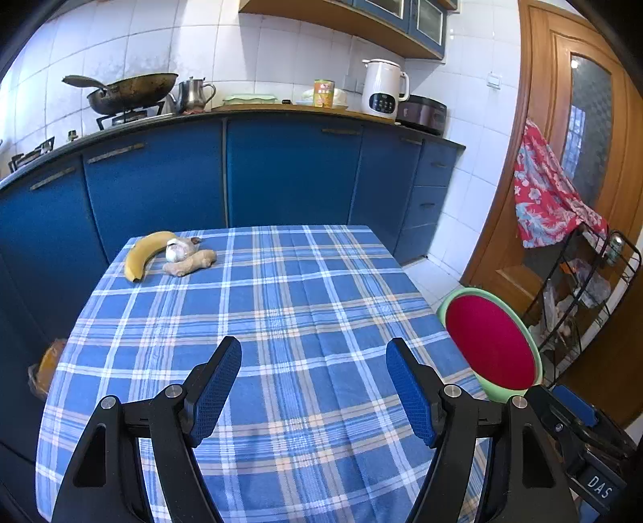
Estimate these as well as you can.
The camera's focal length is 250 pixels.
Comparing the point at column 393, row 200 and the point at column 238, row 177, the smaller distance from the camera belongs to the point at column 238, row 177.
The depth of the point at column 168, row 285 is 13.1 inches.
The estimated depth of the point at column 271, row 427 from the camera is 7.8 inches.
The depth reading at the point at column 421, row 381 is 3.1 inches.
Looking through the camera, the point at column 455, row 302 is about 16.1 inches away.
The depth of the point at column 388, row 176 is 36.5 inches.
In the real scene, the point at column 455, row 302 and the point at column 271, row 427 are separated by 14.9 inches, point to point.
